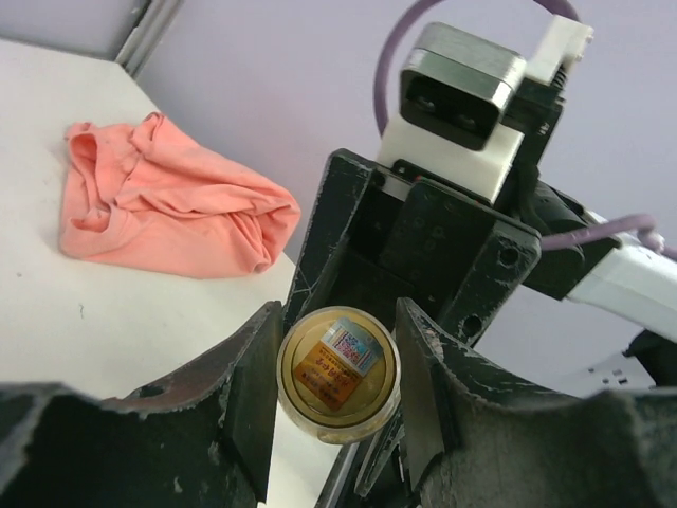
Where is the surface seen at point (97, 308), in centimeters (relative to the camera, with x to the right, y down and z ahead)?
(-24.2, 5.4, 40.1)

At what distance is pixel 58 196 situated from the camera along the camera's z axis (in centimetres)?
45.2

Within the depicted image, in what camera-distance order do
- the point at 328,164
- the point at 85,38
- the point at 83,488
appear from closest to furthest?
the point at 83,488, the point at 328,164, the point at 85,38

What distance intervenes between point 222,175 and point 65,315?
0.29m

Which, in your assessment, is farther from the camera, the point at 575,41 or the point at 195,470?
the point at 575,41

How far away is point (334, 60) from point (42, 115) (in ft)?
1.38

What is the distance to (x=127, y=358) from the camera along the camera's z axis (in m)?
0.39

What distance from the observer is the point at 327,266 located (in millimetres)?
184

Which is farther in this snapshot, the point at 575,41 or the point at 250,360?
the point at 575,41

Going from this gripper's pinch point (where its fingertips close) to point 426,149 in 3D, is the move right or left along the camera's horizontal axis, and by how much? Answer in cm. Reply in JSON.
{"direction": "right", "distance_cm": 4.0}

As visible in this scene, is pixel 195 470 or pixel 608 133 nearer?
pixel 195 470

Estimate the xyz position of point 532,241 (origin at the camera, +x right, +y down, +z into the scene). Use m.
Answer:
(0.076, -0.005, 0.168)

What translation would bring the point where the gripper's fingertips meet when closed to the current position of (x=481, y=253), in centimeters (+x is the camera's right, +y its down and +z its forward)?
(5.9, -1.9, 2.1)

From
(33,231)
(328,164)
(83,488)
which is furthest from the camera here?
(33,231)

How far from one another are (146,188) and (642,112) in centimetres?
66.2

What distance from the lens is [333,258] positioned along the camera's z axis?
0.18 m

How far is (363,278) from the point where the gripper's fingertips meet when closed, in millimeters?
62

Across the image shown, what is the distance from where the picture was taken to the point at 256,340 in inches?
4.09

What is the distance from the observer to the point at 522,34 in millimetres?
580

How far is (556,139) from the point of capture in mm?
602

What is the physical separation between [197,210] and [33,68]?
0.967 ft

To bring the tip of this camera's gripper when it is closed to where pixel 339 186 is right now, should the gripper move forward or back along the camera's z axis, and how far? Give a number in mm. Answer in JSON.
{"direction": "forward", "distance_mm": 31}

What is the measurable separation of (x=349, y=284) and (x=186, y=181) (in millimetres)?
440

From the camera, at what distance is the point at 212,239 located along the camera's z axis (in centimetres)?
56.6

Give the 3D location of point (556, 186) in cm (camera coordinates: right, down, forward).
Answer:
(32.0, -10.0, 61.9)

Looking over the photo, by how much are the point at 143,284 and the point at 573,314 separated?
2.074ft

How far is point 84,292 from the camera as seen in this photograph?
0.40m
